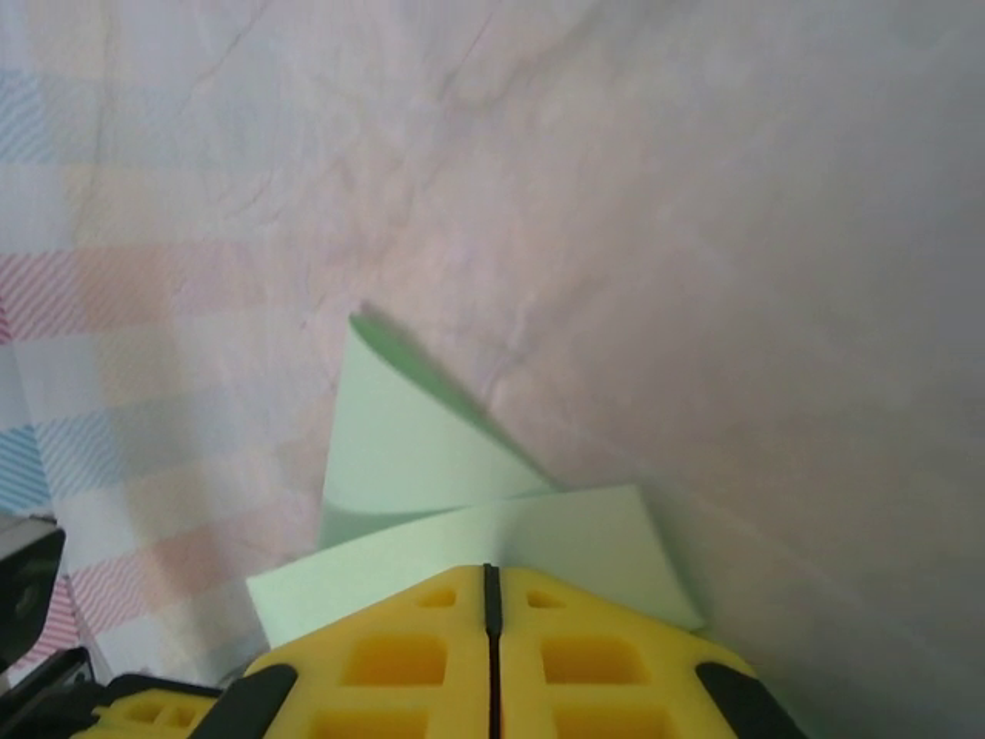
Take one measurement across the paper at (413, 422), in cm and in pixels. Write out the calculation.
True size ≈ 3.2 cm
Edge pixels: (390, 330), (435, 509)
Size in pixels = √((435 - 390)² + (509 - 330)²) = 185 px
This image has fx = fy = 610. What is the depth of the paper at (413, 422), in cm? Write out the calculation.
Depth = focal length · true size / size in pixels = 610 · 3.2 / 185 = 10.6 cm
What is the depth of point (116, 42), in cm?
18.0
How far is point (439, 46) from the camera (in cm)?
8.2
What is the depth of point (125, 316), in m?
0.237
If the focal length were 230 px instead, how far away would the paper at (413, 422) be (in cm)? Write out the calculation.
Depth = focal length · true size / size in pixels = 230 · 3.2 / 185 = 4.0 cm
